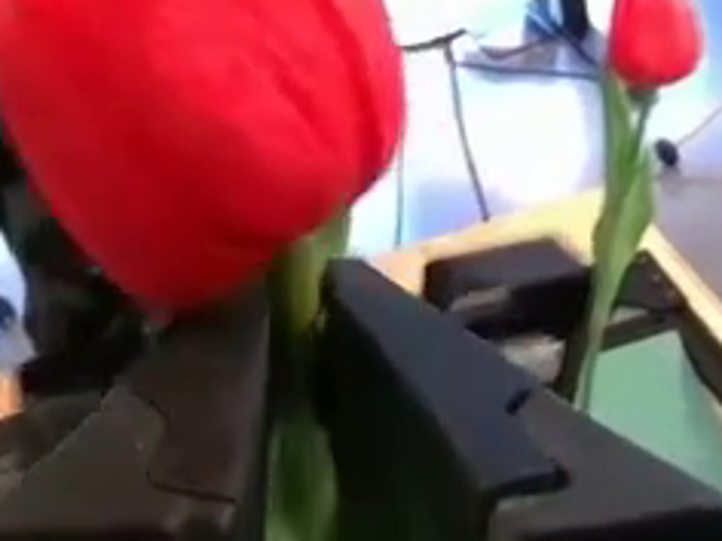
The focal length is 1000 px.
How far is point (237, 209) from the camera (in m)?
0.083
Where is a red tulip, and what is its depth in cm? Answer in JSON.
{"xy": [659, 29], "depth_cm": 38.6}
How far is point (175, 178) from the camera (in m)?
0.082
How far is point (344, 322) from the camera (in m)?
0.092
